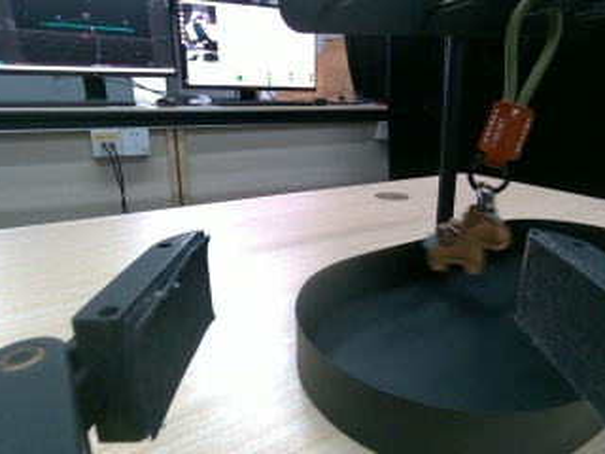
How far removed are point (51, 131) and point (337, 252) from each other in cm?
115.9

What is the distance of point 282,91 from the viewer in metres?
1.874

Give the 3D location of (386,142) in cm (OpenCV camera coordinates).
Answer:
(36.5, -36.4, 175.6)

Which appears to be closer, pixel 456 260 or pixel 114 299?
pixel 114 299

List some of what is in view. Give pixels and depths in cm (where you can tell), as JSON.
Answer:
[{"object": "thin black upright post", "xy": [449, 122], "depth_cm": 27.8}, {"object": "brown wooden animal-shaped charm", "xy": [469, 243], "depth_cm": 27.8}, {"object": "orange-red tag", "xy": [503, 135]}]

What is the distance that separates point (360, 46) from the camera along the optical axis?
6.095 feet

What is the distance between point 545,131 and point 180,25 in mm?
1372

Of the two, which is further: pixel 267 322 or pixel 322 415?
pixel 267 322

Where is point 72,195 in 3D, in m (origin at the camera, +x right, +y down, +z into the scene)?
(-0.723, -0.099, 1.333)

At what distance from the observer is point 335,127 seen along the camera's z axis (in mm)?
1637

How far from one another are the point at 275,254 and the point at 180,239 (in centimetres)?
27.4

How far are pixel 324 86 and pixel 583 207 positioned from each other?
1.711 meters

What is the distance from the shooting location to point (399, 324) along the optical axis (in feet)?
0.811

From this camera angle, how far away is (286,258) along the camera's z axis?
0.362 m

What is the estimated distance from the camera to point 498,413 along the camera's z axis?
0.460 ft

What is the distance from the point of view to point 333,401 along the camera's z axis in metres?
0.172

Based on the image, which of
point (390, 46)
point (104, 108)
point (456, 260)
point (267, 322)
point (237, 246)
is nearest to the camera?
point (267, 322)

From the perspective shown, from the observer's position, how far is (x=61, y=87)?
1926mm
